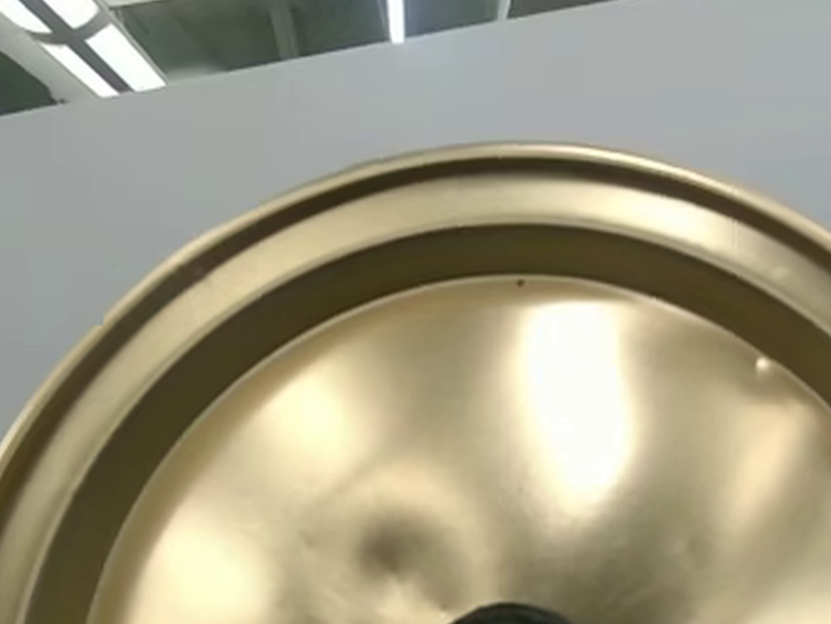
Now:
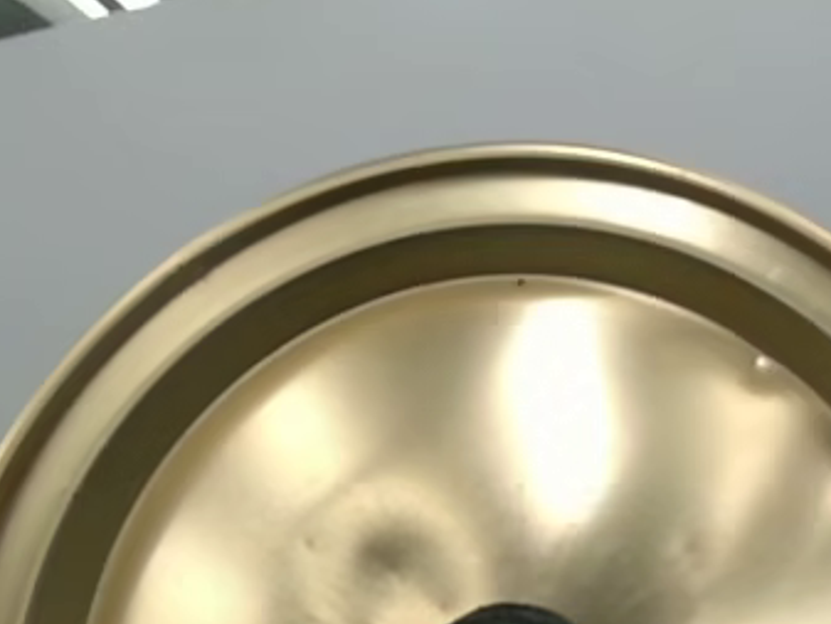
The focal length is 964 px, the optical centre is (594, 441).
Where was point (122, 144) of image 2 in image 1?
[107, 216]
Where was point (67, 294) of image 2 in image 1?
[43, 357]
